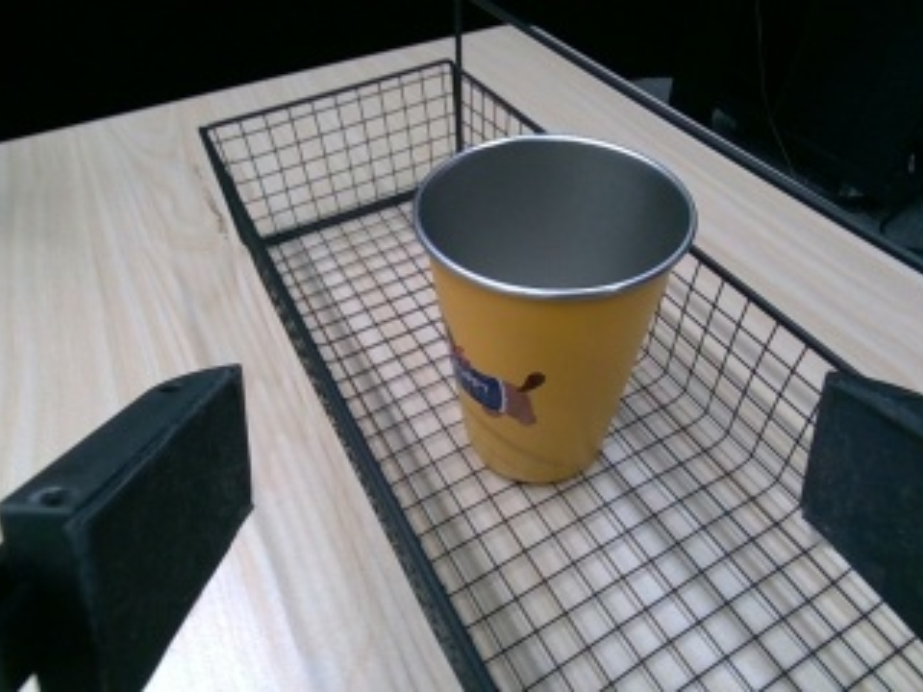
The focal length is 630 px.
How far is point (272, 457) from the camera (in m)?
0.270
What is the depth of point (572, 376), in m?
0.193
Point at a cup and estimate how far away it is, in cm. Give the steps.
Pixel: (555, 220)
Opposite edges: (464, 420), (587, 140)
Apparent size = √((587 − 464)² + (420 − 140)²) = 306 px
True size ≈ 11.1 cm
Depth = focal length × true size ÷ apparent size = 630 × 11.1 ÷ 306 = 22.9 cm
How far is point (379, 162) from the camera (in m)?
0.433
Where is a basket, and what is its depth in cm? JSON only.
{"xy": [641, 578], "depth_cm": 22.7}
